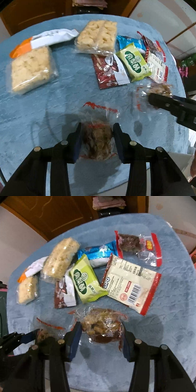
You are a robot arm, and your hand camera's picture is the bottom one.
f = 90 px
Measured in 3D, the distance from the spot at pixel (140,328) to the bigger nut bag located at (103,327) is 2.6 inches.
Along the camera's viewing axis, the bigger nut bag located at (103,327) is 3.9 inches out.
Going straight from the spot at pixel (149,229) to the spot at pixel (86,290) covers 7.6 inches.
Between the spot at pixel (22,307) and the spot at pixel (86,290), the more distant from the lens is the spot at pixel (22,307).
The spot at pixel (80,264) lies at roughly 5.5 inches from the camera.
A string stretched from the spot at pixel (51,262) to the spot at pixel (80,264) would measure 2.7 inches.
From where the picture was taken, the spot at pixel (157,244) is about 5.0 inches away.
